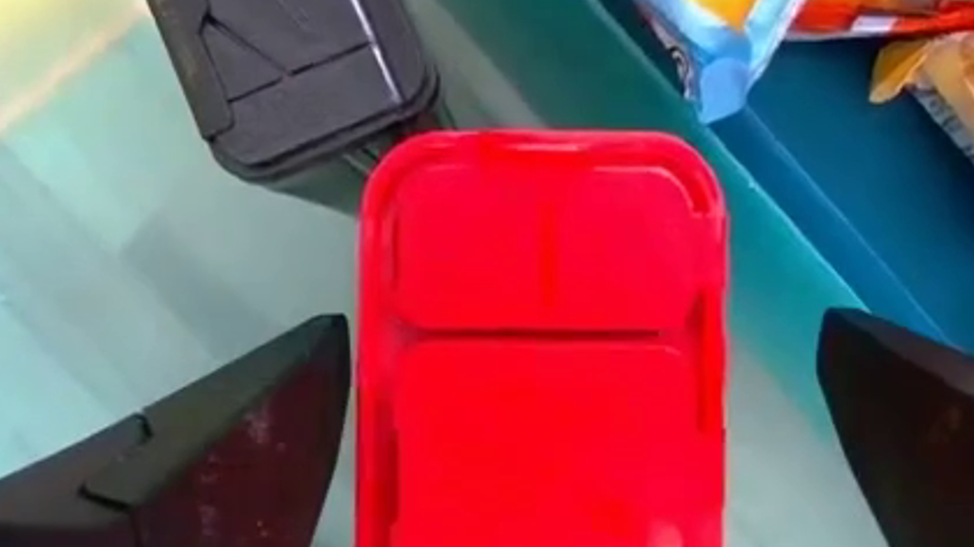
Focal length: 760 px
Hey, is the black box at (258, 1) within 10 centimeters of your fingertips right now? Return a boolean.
true
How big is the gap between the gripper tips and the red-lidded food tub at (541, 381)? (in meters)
0.015 meters
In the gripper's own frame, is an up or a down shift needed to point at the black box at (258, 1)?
up
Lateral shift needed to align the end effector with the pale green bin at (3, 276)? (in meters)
left 0.138 meters
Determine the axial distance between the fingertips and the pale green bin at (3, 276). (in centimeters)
6.9 centimeters
